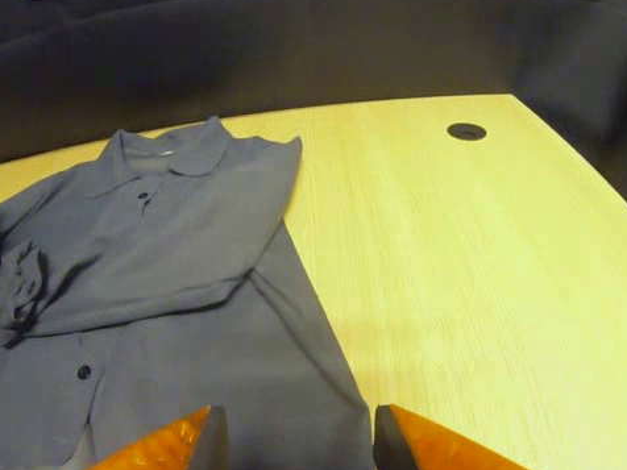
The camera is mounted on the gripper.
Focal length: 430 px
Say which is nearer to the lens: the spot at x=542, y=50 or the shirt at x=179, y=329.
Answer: shirt at x=179, y=329
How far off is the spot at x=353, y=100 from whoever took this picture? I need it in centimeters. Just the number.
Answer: 62.4
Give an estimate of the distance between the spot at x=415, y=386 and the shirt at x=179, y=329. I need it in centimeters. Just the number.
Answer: 18.4
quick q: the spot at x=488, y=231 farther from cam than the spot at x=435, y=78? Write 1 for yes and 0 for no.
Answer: 0
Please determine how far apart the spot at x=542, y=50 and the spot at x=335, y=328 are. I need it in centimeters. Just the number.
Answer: 57.8
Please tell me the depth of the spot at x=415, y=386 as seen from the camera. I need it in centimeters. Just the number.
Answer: 25.9
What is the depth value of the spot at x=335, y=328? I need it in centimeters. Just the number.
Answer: 30.8
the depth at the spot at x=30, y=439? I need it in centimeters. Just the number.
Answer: 23.1
